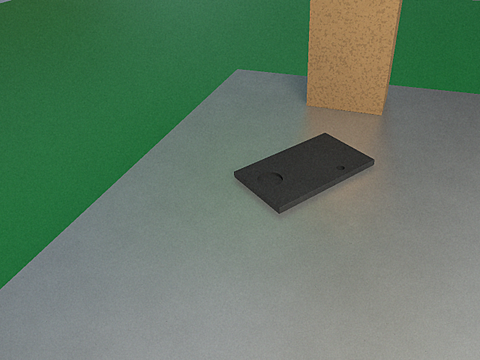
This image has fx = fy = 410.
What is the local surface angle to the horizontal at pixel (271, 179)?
Approximately 0 degrees.
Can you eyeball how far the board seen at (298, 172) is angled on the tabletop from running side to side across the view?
Approximately 34 degrees.
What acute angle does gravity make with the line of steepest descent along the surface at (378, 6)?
Approximately 0 degrees.
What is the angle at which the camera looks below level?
Approximately 36 degrees.
